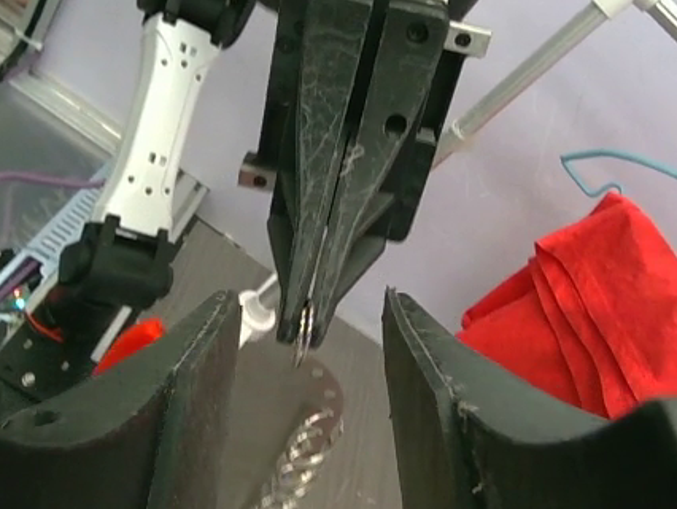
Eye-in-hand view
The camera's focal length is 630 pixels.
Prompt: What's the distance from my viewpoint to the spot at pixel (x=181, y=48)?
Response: 54.4 centimetres.

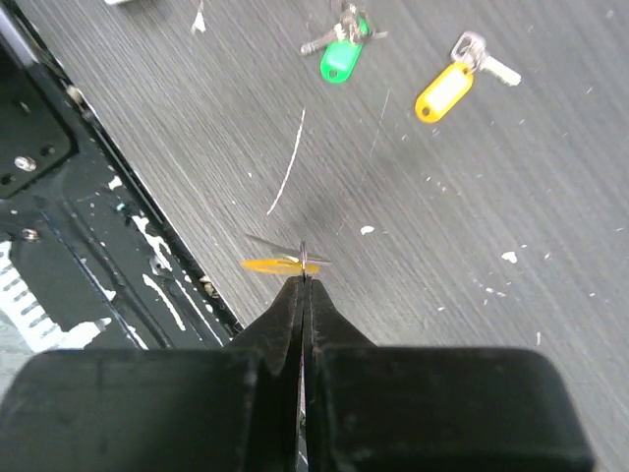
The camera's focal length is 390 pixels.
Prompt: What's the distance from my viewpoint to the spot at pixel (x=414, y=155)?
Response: 27.6 centimetres.

